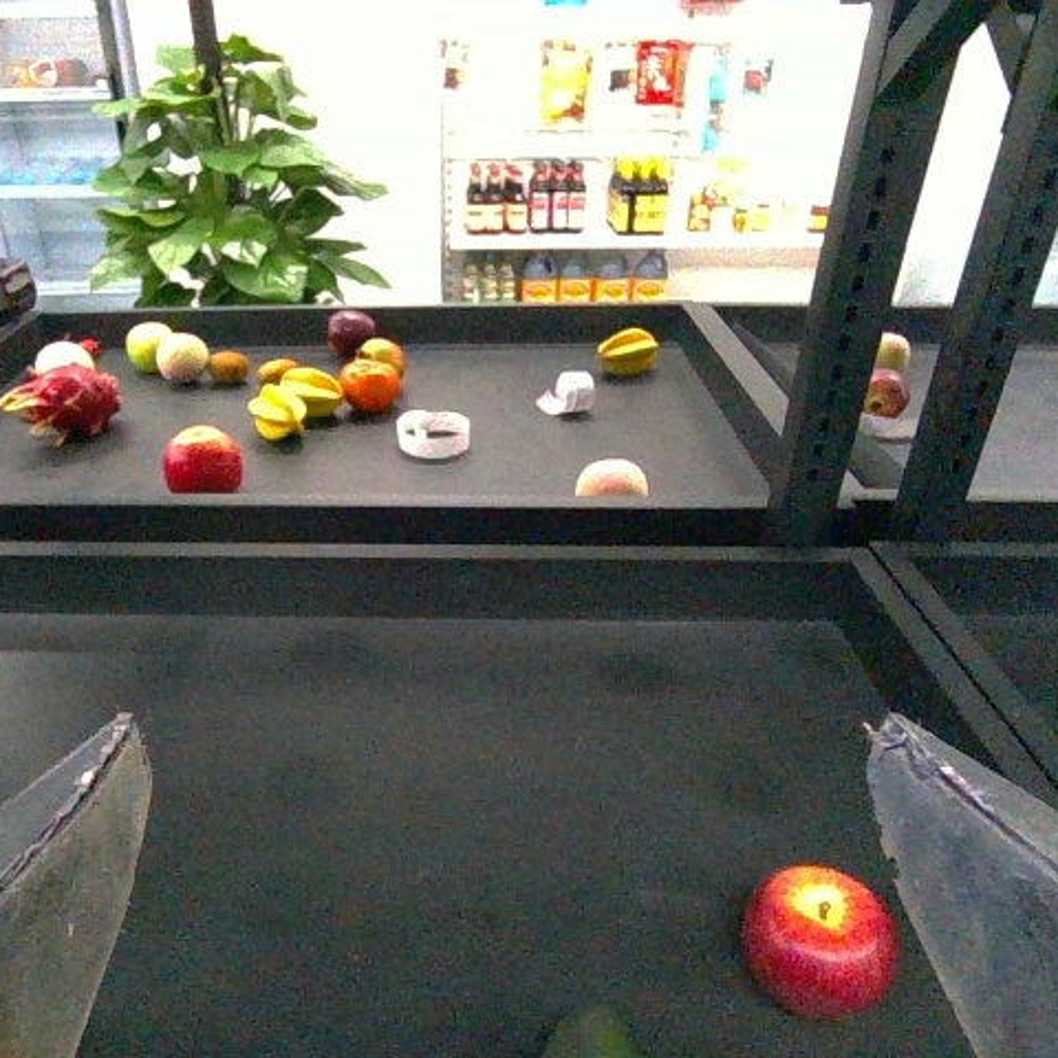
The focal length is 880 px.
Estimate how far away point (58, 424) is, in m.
1.205
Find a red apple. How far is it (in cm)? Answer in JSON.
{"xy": [821, 940], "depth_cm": 48.4}
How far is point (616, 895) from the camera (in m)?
0.577
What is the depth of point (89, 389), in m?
1.230
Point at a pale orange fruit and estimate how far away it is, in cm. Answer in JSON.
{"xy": [611, 477], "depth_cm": 98.4}
